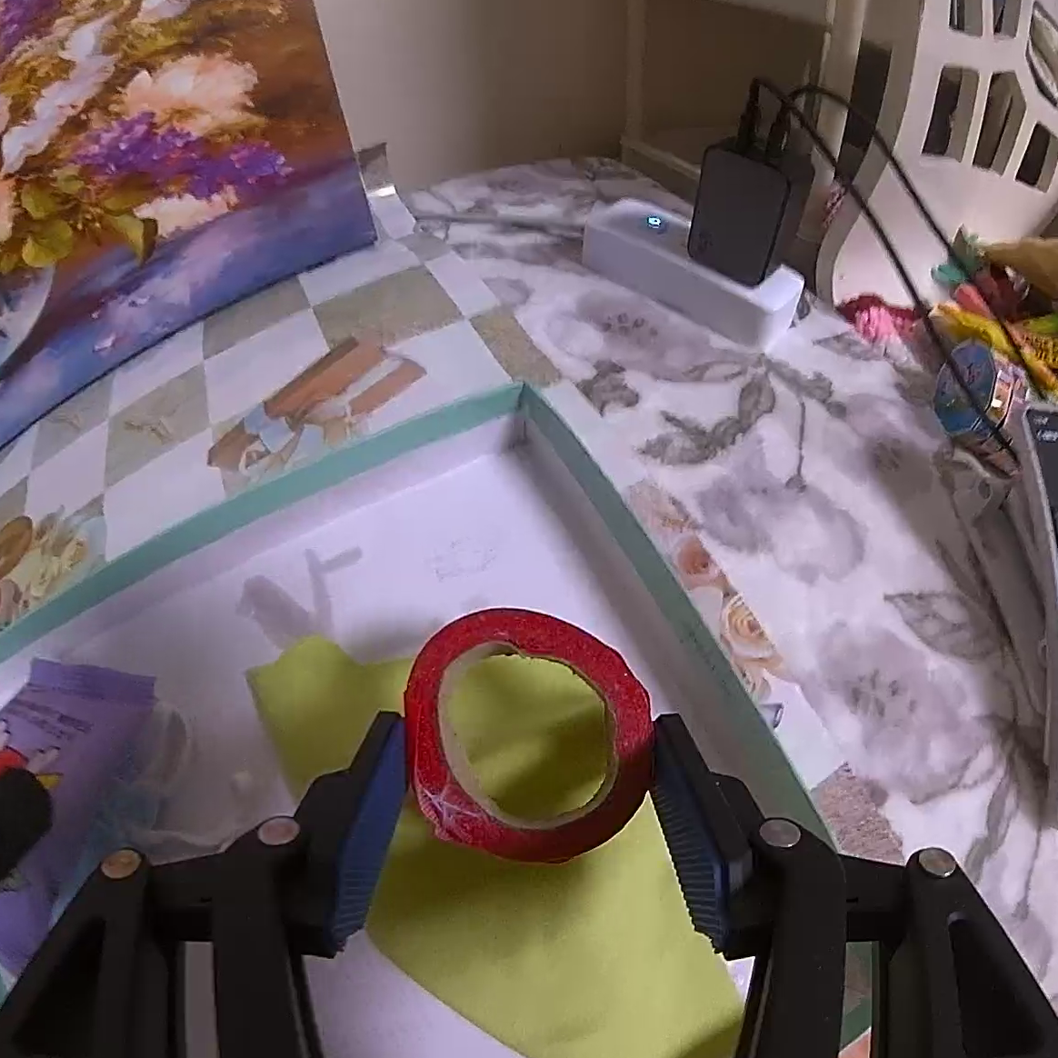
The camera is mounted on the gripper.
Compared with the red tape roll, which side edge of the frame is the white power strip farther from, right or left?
left
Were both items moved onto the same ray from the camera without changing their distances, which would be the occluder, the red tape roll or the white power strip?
the red tape roll
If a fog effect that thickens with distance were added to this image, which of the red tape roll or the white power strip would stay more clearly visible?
the red tape roll
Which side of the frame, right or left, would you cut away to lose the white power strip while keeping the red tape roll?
right
